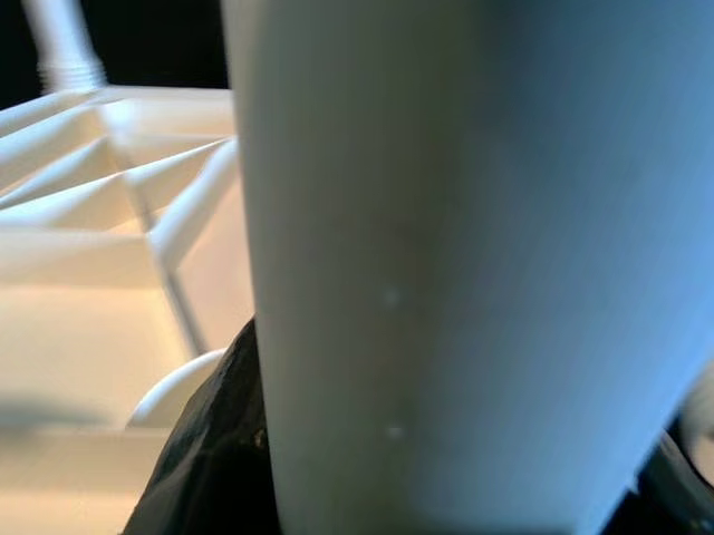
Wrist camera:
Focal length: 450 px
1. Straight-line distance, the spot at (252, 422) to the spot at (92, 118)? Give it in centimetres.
Close to 42.8 cm.
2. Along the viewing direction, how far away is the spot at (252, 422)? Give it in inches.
I'd say 2.5 in.
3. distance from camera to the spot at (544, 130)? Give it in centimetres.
4.2 cm from the camera.
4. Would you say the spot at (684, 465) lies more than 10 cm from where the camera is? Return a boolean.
False
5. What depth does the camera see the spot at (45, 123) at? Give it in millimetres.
The spot at (45, 123) sits about 386 mm away.
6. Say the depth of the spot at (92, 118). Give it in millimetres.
396 mm, roughly.
